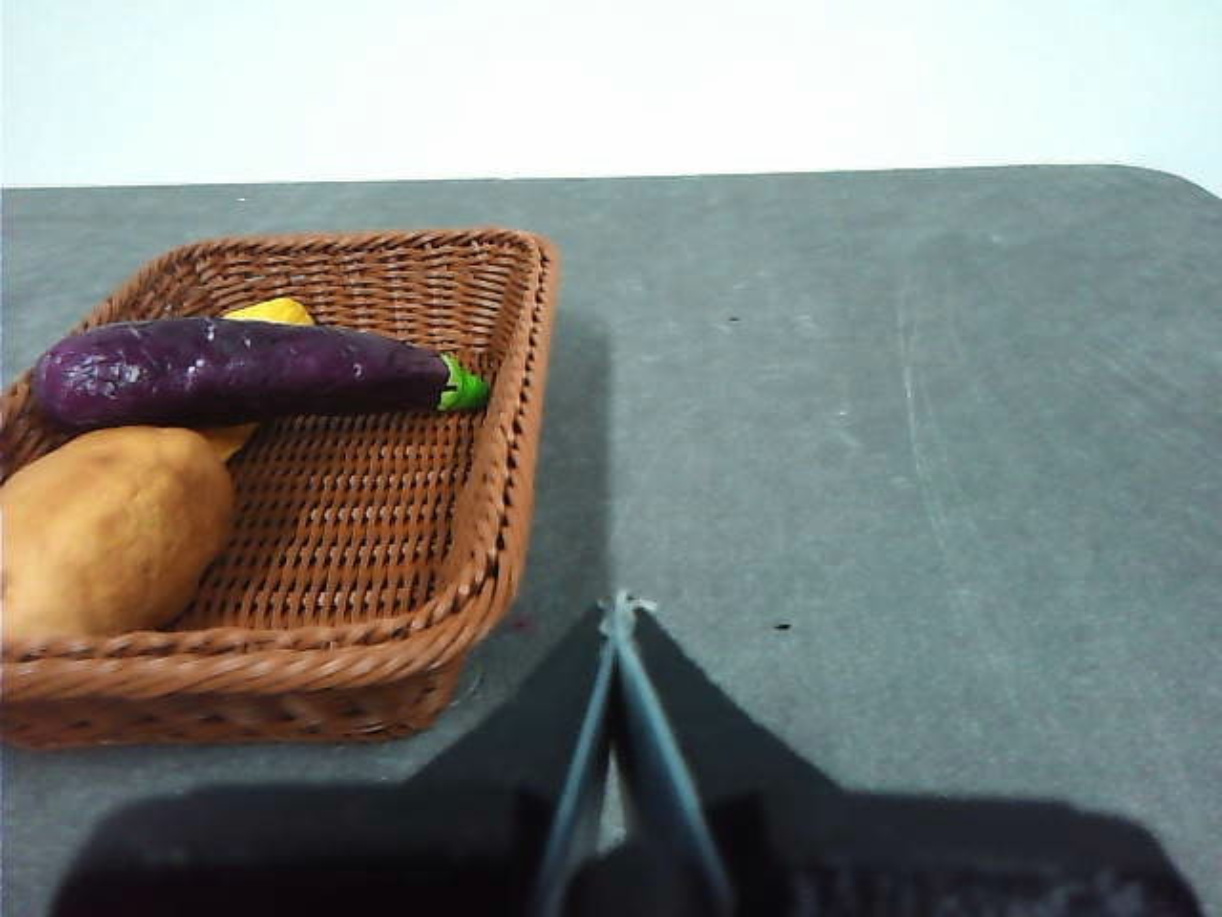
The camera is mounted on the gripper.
Which has more distance from the camera: the potato seen at (117, 520) or the brown wicker basket?
1. the potato
2. the brown wicker basket
2
Width of the eggplant greater than 16 millimetres?
1. No
2. Yes
2
Looking at this photo, what's the depth of the eggplant?
1. 284 millimetres
2. 602 millimetres
3. 1277 millimetres
4. 134 millimetres
1
Estimate, in the real 3D scene, the distance from the eggplant seen at (163, 371) to the brown wicker basket seen at (375, 554).
1. 143 millimetres
2. 92 millimetres
3. 224 millimetres
2
